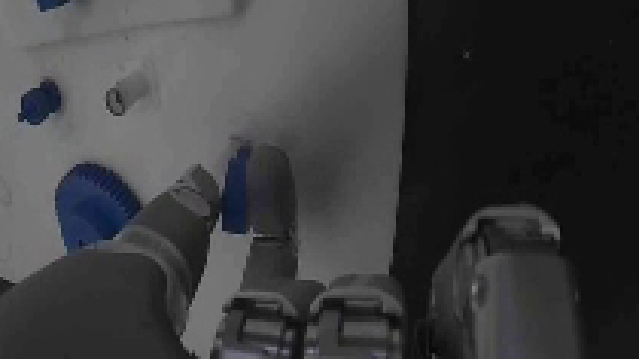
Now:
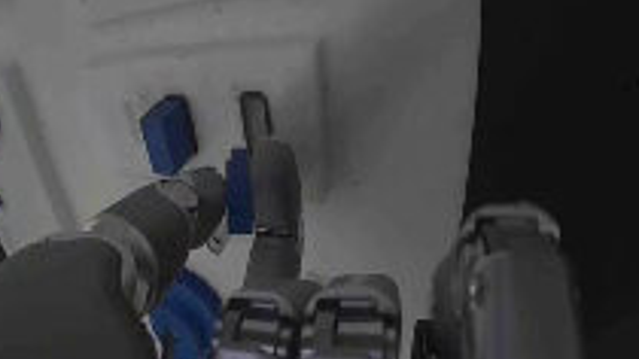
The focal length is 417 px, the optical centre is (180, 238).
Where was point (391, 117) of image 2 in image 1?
out of view
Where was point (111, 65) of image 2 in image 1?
out of view
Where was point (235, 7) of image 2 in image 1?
out of view
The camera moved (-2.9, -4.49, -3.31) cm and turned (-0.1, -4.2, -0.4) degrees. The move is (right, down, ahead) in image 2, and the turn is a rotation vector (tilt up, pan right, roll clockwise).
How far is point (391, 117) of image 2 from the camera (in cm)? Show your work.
Same point in image 1: out of view, so can't triangulate
Depth ≈ 12.6 cm
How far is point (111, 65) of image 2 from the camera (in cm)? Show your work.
Same point in image 1: out of view, so can't triangulate
Depth ≈ 17.6 cm
